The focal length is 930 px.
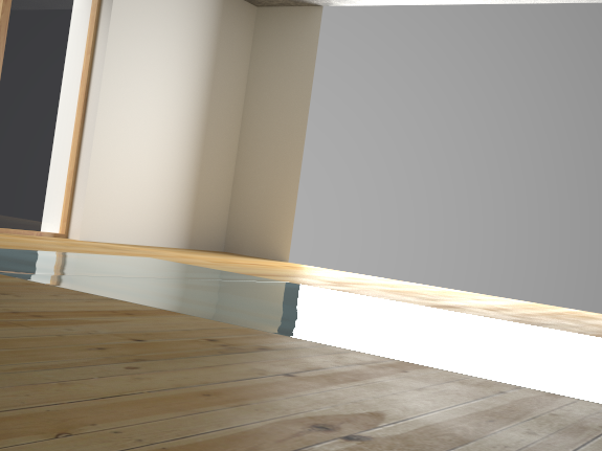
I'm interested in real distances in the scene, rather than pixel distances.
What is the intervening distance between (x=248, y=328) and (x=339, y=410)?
1.20 metres

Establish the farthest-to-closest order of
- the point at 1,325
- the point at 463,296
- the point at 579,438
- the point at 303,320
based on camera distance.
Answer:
the point at 463,296, the point at 303,320, the point at 1,325, the point at 579,438

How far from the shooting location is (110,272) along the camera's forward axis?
4507 millimetres

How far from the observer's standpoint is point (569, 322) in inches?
226

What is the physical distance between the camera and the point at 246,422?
1.65m

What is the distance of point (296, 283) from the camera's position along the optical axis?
229 inches

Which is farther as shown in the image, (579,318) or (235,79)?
(235,79)

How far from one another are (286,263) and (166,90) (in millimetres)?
1914

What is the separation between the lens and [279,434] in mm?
1588

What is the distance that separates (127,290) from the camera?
3728 mm

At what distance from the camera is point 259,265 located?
7.41m

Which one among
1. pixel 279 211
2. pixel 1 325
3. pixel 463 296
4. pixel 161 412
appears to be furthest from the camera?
pixel 279 211

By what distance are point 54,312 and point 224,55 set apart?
6.29 meters

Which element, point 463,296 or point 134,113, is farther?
point 134,113

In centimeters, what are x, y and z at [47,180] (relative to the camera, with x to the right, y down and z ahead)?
(-197, -35, 709)

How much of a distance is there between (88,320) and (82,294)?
70cm

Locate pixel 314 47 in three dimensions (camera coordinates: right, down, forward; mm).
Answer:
(128, -1688, 8783)

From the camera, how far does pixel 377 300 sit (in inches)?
206

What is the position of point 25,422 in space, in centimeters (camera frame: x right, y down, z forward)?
(-42, 30, 140)

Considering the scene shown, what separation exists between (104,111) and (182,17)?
4.29 ft

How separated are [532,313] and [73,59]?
3910mm

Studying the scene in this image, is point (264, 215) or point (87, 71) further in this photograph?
point (264, 215)

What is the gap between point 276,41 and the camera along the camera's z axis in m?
8.98
